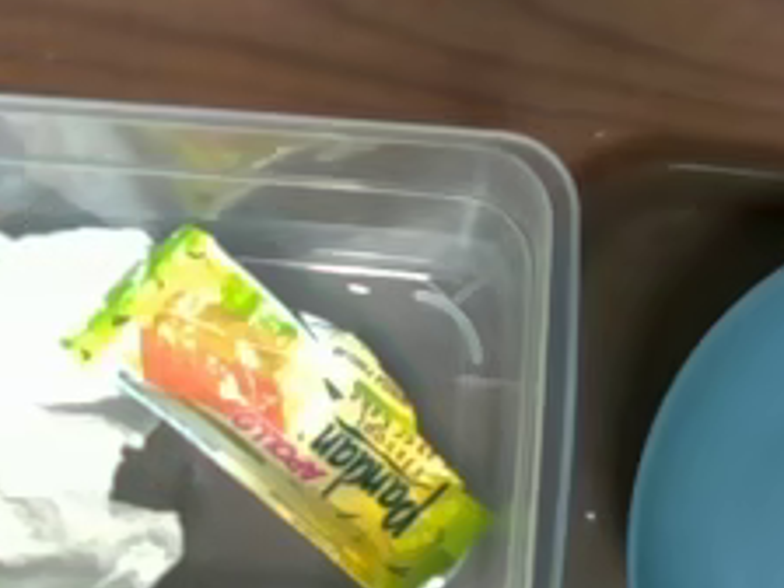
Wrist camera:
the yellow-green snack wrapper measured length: 13.1 centimeters
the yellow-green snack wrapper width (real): 5.5 centimeters
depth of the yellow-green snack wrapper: 35.0 centimeters
